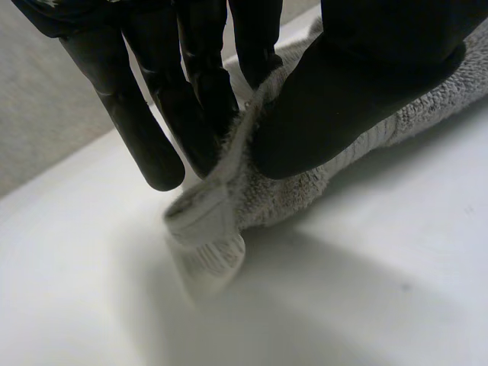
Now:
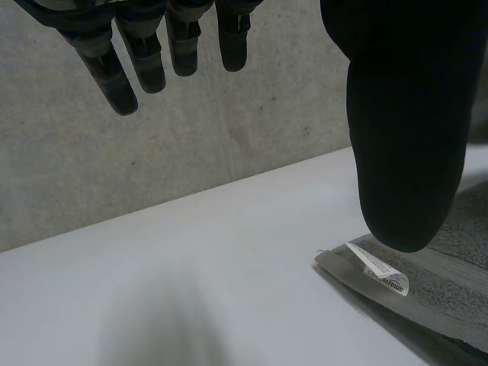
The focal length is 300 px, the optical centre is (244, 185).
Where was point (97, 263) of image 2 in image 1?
out of view
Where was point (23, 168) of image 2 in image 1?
out of view
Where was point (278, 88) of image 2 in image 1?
out of view
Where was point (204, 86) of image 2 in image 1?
out of view
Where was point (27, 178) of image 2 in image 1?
out of view
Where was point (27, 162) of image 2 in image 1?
out of view
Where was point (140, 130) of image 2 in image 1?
out of view
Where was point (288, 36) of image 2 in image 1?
out of view
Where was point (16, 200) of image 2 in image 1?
out of view
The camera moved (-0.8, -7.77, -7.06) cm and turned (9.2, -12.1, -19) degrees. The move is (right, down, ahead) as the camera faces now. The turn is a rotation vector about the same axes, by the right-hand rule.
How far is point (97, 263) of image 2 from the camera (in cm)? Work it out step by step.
In image 1: out of view, so can't triangulate
Depth ≈ 45.8 cm
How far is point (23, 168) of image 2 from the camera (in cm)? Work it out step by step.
In image 1: out of view, so can't triangulate
Depth ≈ 54.8 cm
